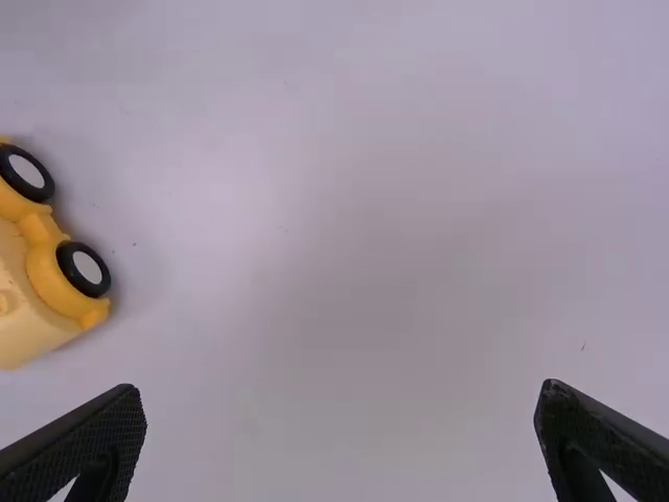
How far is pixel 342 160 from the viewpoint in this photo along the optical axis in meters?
0.192

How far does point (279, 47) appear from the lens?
18.6 cm

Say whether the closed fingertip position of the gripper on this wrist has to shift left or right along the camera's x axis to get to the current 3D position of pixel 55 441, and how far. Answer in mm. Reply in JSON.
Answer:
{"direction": "left", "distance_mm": 47}

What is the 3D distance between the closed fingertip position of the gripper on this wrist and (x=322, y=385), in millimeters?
110

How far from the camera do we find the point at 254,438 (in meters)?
0.203

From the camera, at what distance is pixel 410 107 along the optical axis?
0.624 feet

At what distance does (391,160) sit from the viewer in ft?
0.631

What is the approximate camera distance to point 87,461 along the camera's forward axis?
0.075 metres

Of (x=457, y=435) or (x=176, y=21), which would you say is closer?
(x=176, y=21)

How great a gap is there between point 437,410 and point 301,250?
10.5 centimetres

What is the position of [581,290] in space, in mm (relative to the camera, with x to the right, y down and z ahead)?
(121, 17, 201)

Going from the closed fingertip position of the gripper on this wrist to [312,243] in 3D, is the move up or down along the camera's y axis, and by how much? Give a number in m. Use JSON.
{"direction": "up", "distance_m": 0.041}

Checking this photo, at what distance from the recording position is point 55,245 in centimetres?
17.0

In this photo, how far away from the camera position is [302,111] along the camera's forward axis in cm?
18.9

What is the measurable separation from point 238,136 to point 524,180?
0.136 metres

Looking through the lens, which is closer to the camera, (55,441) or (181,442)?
(55,441)

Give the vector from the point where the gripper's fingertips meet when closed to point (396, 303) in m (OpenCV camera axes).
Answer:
(0.029, -0.012, 0.104)

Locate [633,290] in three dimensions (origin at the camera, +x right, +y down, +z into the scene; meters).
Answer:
(0.148, 0.017, 0.202)

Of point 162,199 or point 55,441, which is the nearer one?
point 55,441

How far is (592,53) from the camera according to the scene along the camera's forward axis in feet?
0.626

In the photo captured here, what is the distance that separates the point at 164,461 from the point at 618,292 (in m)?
0.241

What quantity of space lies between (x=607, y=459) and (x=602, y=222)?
16.1 cm

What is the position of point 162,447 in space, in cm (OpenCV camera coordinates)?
(-8.6, 9.5, 20.2)

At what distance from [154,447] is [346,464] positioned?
96 millimetres

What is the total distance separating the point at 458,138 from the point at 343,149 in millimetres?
54
